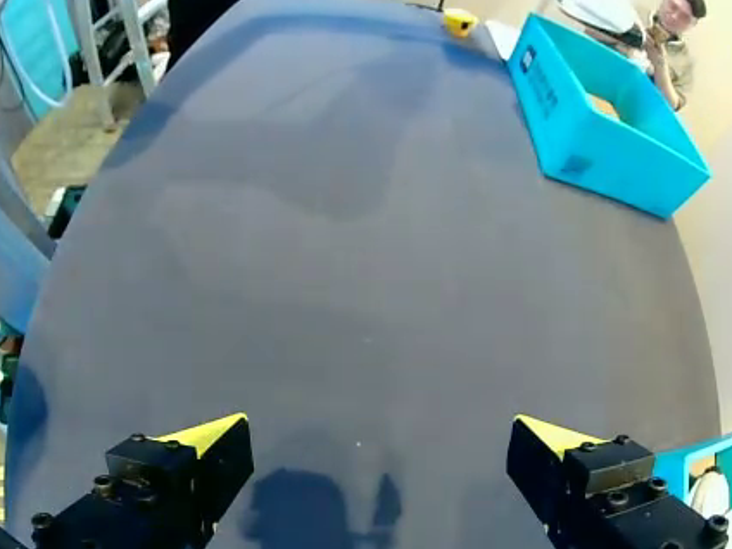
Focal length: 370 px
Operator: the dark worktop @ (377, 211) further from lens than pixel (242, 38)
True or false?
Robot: false
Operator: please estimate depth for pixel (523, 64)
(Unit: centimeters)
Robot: approximately 56.7 cm
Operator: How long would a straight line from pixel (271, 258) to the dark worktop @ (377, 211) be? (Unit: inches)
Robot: approximately 5.1 in
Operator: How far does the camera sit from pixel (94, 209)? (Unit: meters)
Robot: approximately 0.368 m
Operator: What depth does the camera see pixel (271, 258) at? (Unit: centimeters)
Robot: approximately 36.8 cm
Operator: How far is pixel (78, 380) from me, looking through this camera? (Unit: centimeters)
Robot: approximately 27.6 cm
